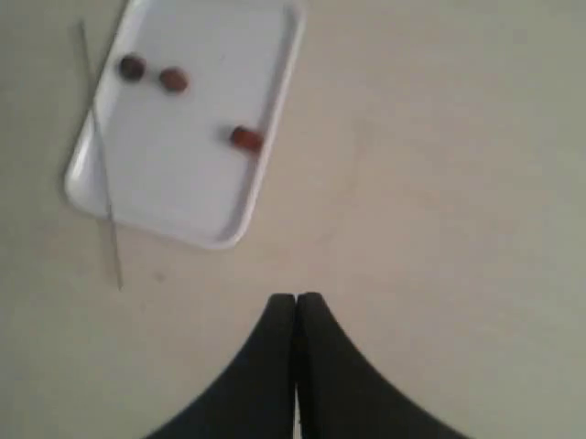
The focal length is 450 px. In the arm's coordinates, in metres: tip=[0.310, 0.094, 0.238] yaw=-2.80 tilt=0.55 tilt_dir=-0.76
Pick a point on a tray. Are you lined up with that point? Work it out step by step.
Tray: at (181, 185)
Where the gripper would land: (370, 284)
Offset right in the image ≈ -0.173 m
Offset up in the image ≈ 0.086 m
Image right, in the arm's axes = (cos(yaw), sin(yaw)) = (cos(-2.80), sin(-2.80)) = (-0.942, -0.335)
Image up, in the arm's axes = (-sin(yaw), cos(yaw)) = (0.335, -0.942)
Move = offset right * image right + offset up * image up = -0.173 * (-0.942, -0.335) + 0.086 * (0.335, -0.942) = (0.192, -0.023) m
Goal = tip + move = (0.310, 0.094) + (0.192, -0.023) = (0.502, 0.071) m
Distance to move = sqrt(0.192^2 + (-0.023)^2) = 0.193 m
Lined up (within 0.02 m)? 0.193 >= 0.02, so no
